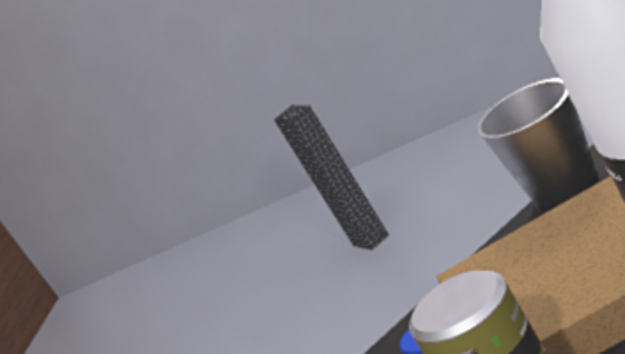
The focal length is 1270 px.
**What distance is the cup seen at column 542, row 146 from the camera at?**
103.6cm

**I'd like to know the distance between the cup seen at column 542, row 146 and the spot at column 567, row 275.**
15.8cm

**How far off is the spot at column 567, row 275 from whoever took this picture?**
90.9cm

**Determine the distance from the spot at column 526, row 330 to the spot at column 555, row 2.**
19.6cm

